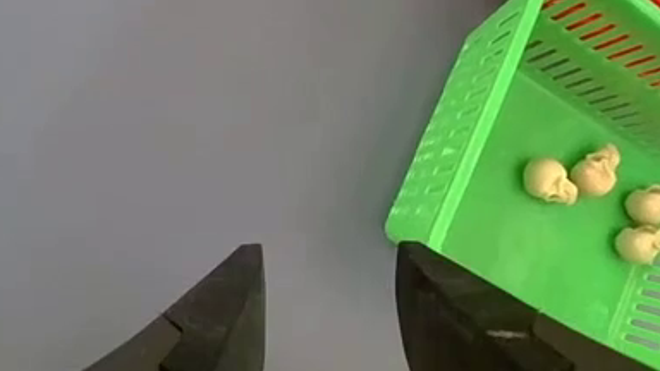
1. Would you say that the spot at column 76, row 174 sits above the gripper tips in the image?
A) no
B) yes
B) yes
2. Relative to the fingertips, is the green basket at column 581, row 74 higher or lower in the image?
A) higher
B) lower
A) higher
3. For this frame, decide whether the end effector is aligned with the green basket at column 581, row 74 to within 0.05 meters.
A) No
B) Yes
A) No
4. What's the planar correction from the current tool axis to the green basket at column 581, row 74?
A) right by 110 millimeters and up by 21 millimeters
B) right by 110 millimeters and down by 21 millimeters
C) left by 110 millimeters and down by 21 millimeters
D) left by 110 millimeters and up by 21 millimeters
A) right by 110 millimeters and up by 21 millimeters
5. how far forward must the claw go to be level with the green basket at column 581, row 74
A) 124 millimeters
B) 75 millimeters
A) 124 millimeters
